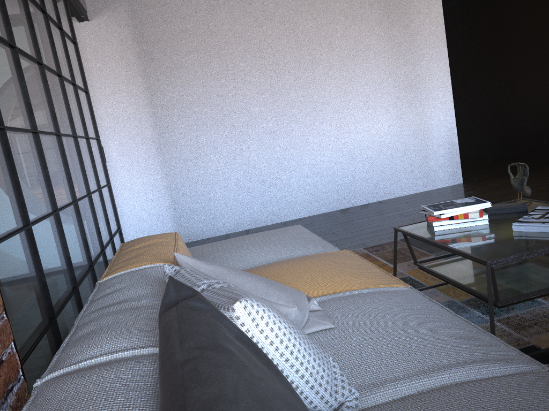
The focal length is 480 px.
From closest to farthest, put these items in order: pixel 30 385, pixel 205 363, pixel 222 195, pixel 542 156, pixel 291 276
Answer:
pixel 205 363, pixel 30 385, pixel 291 276, pixel 222 195, pixel 542 156

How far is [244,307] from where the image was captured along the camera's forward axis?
32.0 inches

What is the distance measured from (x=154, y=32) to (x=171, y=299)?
14.7 feet

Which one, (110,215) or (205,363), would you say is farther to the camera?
(110,215)

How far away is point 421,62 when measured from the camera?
5377 millimetres

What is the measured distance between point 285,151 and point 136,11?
6.74 feet

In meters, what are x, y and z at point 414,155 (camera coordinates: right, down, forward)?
(1.62, -0.61, 5.50)

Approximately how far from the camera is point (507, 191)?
4.76 m

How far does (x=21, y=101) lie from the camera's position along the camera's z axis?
2.06m

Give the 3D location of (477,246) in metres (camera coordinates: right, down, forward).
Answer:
(0.81, 0.15, 1.89)

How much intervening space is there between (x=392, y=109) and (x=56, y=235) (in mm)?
4164

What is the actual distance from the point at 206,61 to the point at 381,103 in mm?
1979

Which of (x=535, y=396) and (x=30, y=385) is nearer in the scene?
(x=535, y=396)

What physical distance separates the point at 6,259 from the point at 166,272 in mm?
690

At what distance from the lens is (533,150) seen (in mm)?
6530

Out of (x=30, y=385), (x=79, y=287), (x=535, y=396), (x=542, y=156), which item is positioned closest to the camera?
(x=535, y=396)

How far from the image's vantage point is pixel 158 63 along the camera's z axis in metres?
4.83

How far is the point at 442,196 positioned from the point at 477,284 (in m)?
3.21

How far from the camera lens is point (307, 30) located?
5.08m

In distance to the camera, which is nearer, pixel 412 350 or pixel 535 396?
pixel 535 396

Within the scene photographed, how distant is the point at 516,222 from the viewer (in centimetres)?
202

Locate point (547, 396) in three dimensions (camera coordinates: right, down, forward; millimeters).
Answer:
(548, 377, 954)

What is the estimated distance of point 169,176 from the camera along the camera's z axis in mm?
4986
